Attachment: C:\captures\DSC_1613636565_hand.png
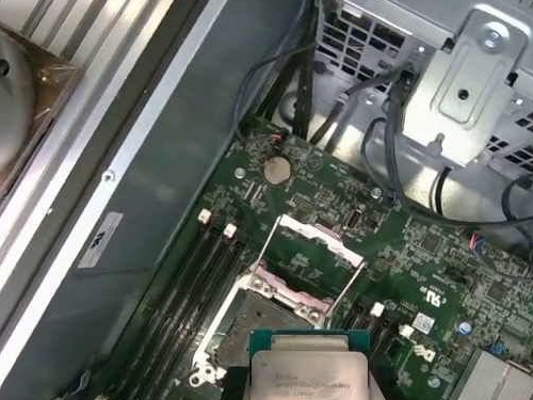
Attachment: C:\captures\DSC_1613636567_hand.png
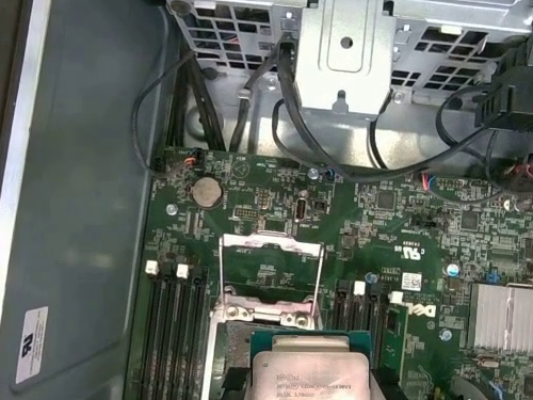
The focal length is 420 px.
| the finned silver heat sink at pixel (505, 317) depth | 0.261 m |
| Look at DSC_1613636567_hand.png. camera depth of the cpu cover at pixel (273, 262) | 0.287 m |
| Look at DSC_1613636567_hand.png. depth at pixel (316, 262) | 0.285 m |
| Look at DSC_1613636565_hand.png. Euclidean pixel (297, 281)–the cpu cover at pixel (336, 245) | 0.038 m |
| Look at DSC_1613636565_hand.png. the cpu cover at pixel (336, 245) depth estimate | 0.302 m |
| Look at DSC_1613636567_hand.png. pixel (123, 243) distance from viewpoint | 0.267 m |
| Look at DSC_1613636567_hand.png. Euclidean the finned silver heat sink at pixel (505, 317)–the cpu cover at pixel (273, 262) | 0.155 m |
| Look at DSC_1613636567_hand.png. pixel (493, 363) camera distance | 0.267 m |
